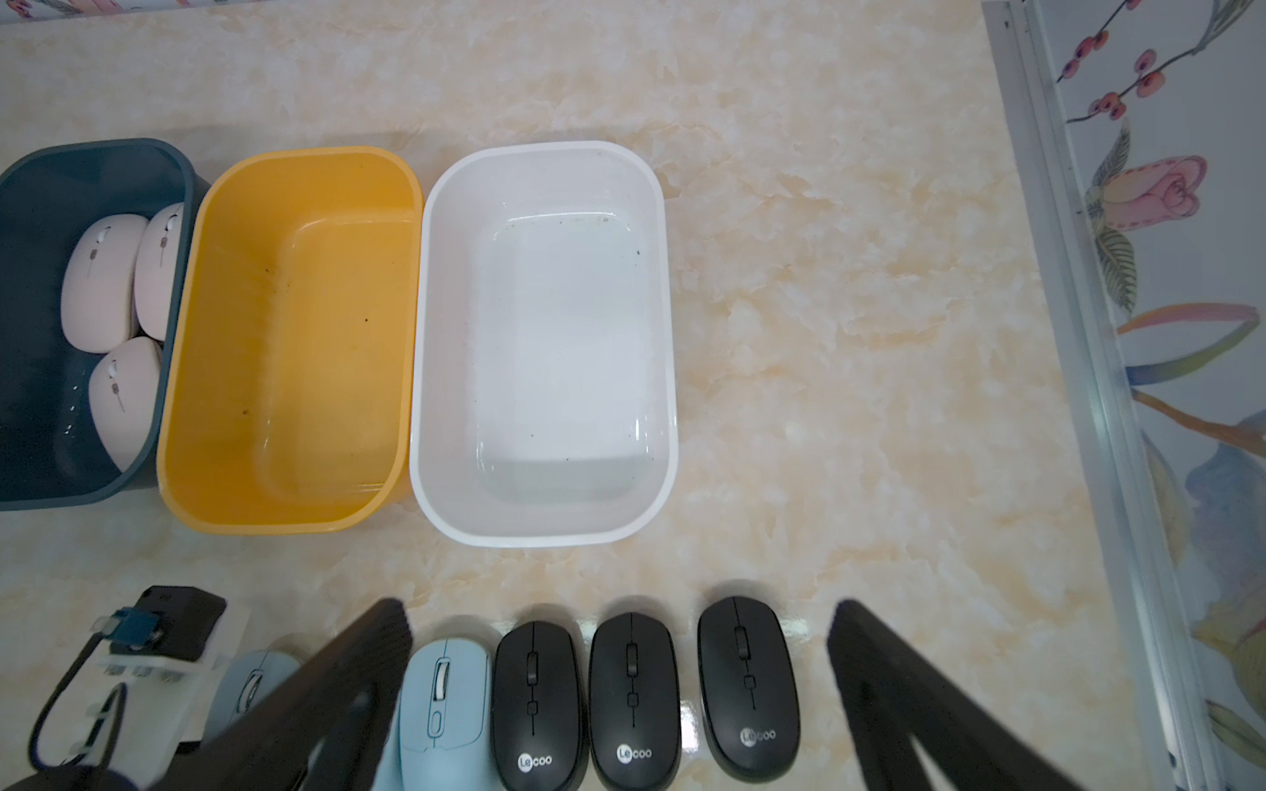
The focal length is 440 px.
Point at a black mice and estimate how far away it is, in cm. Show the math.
Location: (745, 660)
Edge pixels: (701, 694), (794, 684)
Span in the image = sqrt((794 - 701)^2 + (694 - 684)^2) = 94 px
True span ≈ 5.7 cm
Distance = focal length * true span / span in the image = 440 * 5.7 / 94 = 26.7 cm
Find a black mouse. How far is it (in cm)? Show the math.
Location: (538, 734)
Edge pixels: (491, 709), (582, 704)
Span in the image = sqrt((582 - 491)^2 + (709 - 704)^2) = 91 px
True span ≈ 5.8 cm
Distance = focal length * true span / span in the image = 440 * 5.8 / 91 = 28.0 cm
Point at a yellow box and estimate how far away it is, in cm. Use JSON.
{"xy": [283, 440], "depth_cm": 34.1}
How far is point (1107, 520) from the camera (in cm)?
30.7
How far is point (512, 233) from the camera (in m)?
0.361
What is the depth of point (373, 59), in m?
0.406
